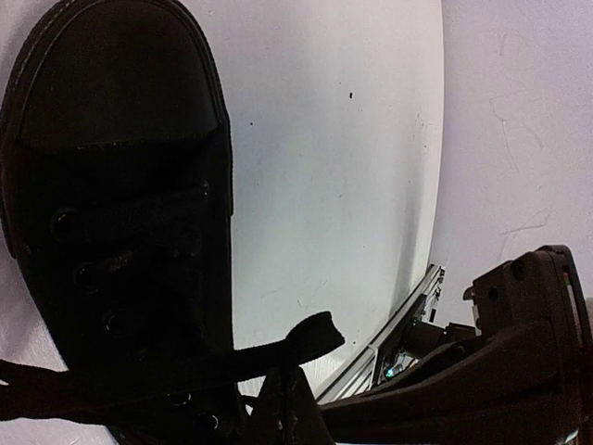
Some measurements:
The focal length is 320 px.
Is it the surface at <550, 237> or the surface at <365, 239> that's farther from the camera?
The surface at <550, 237>
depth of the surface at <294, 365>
3.6 inches
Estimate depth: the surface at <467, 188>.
20.4 inches
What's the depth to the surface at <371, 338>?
15.7 inches
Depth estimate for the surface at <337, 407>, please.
3.2 inches
